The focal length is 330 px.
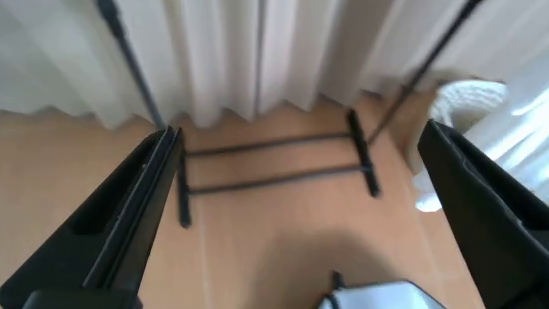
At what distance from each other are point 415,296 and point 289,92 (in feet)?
2.867

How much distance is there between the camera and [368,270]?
1191 millimetres

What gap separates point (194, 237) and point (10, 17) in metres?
0.852

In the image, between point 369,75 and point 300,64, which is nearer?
point 300,64

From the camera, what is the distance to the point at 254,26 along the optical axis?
3.019 feet

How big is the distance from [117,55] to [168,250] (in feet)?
2.223

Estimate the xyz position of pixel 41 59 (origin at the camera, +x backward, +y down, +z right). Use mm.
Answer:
(-1018, -301, -736)

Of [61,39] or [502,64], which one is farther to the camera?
[502,64]

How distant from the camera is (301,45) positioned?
3.606ft

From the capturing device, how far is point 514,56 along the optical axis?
1398 mm

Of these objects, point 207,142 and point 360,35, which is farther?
point 207,142

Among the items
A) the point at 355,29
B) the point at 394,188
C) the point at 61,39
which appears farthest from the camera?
the point at 394,188

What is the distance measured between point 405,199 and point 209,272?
0.813 metres

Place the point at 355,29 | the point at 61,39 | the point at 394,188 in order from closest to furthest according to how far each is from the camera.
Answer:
1. the point at 61,39
2. the point at 355,29
3. the point at 394,188

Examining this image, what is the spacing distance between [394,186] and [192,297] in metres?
0.880

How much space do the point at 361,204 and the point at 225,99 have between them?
69.1 centimetres

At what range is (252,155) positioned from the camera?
1.350 metres

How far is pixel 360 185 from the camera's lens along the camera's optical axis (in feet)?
4.364

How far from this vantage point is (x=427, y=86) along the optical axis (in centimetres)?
148.7

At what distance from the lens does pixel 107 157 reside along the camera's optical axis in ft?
4.241

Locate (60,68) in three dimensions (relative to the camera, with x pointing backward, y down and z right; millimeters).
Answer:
(-955, -255, -634)

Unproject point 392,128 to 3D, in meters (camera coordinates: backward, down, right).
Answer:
(-1.459, -0.118, 0.530)

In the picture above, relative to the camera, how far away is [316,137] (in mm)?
1397
